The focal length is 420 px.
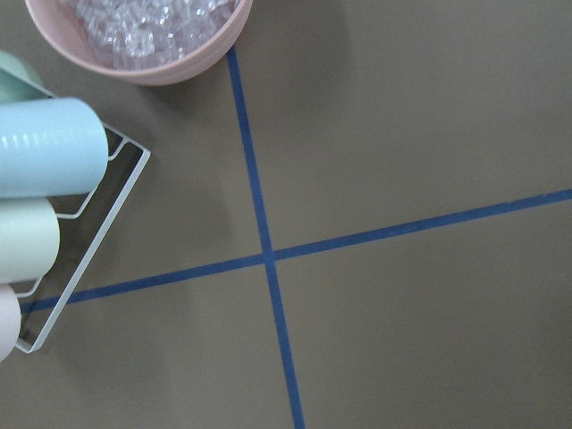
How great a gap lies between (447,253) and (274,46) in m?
0.251

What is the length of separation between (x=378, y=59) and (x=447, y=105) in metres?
0.077

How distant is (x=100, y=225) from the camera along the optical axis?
0.399 metres

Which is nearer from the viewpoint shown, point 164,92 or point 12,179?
point 12,179

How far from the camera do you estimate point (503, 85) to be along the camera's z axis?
1.249 feet

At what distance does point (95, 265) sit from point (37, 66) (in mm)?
205

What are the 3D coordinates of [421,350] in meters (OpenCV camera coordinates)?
(0.122, 0.121, 0.377)

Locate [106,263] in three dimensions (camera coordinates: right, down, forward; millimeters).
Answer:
(-172, 44, 399)

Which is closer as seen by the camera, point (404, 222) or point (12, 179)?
point (12, 179)

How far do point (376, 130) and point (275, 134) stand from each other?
94mm

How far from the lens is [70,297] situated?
1.311 ft

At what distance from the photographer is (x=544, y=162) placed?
0.376 meters

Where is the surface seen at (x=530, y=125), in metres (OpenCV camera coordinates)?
(0.222, -0.083, 0.378)

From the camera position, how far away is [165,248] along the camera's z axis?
396mm

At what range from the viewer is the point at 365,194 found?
1.265ft

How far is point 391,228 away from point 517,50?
20.0cm

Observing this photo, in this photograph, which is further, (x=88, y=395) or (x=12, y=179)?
(x=88, y=395)

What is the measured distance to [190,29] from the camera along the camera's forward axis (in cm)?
35.2

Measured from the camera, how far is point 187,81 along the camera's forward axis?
0.399 m

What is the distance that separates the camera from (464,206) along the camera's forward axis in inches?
14.93

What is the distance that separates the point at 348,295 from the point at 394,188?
108 mm
